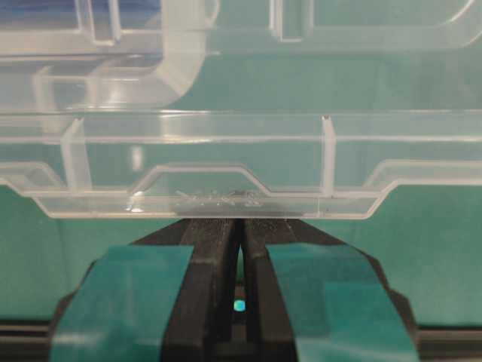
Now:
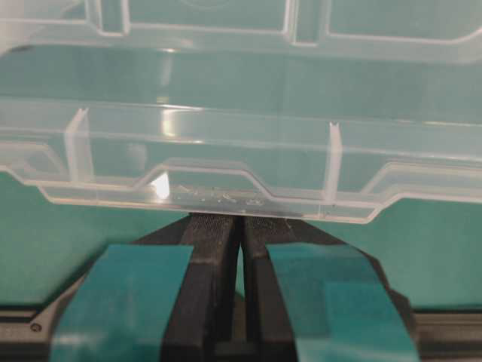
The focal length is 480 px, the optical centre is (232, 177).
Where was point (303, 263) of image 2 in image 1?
on the gripper
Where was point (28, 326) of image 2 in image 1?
hidden
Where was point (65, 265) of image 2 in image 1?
hidden
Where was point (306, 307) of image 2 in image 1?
on the gripper
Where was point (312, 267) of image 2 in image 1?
on the gripper
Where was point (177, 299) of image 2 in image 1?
on the gripper
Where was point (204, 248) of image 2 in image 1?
on the gripper
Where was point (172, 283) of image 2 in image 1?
on the gripper
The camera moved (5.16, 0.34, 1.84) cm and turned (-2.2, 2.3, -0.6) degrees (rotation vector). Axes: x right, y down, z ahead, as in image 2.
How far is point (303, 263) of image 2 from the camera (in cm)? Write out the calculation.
In image 1: it moves with the camera, so can't triangulate
Depth: about 8.7 cm
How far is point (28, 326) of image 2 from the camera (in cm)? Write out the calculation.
In image 1: hidden, so can't triangulate
Depth: about 40.5 cm
